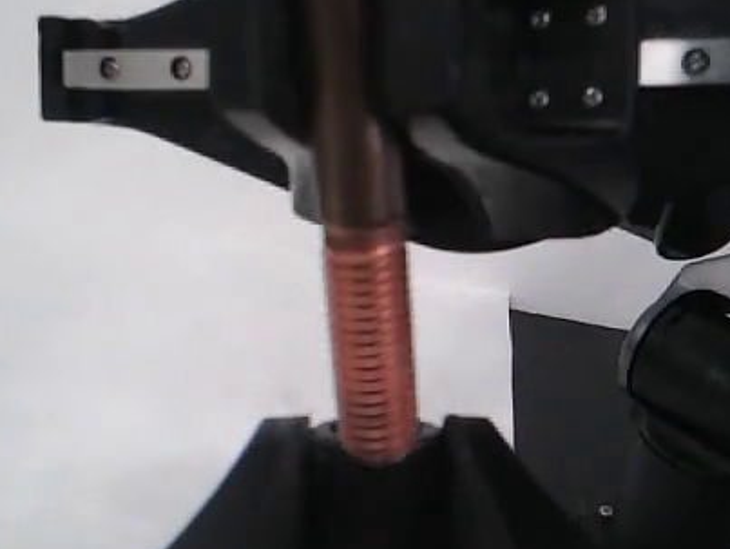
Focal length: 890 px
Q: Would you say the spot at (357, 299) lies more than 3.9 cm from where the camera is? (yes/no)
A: Yes.
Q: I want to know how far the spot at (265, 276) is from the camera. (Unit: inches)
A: 29.9 in.
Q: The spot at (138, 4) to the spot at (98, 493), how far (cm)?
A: 41.9 cm.
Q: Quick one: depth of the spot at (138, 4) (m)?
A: 0.732 m.
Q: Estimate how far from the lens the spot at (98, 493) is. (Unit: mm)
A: 493 mm.
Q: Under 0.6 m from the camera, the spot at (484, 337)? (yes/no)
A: No.
